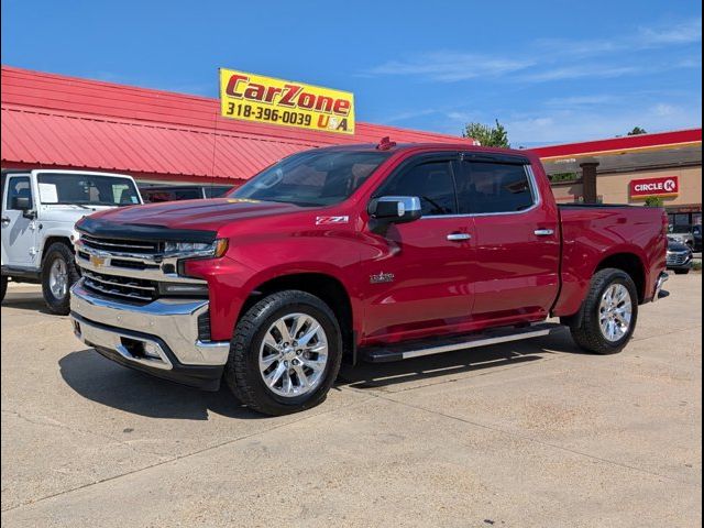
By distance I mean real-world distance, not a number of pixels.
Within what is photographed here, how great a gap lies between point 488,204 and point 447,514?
3216 mm

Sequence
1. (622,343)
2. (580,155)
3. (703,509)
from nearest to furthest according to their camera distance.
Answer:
(703,509)
(622,343)
(580,155)

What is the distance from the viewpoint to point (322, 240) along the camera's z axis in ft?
15.4

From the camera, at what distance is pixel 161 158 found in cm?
1820

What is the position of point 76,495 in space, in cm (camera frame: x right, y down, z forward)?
(-136, 114, 340)

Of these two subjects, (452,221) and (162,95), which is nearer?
(452,221)

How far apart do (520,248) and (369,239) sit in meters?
1.63

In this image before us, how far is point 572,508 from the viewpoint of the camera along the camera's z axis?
3355 millimetres

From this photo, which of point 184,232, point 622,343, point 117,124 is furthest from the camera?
point 117,124

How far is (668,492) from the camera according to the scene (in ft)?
11.7

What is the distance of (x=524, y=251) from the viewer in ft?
19.5

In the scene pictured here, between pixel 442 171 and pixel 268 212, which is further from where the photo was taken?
pixel 442 171

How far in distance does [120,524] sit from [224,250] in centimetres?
172

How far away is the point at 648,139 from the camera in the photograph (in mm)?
39500

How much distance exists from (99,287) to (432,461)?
259 cm

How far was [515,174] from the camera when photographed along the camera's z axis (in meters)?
6.25

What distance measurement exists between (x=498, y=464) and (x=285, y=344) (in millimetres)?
1575

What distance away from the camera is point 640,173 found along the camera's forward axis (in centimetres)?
3769

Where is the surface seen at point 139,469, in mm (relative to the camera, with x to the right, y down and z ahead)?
(-1155, 1113, 3738)

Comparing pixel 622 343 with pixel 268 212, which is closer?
pixel 268 212

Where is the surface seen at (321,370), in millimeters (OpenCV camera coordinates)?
(-209, 733, 4758)

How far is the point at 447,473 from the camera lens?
3738mm

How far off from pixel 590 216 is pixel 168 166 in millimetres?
13665
